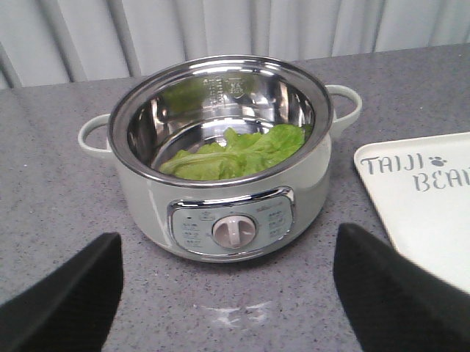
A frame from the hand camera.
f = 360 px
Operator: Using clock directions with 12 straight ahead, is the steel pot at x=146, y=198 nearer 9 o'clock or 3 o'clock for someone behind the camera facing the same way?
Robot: 9 o'clock
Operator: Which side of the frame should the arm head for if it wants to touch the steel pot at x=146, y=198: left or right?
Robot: left
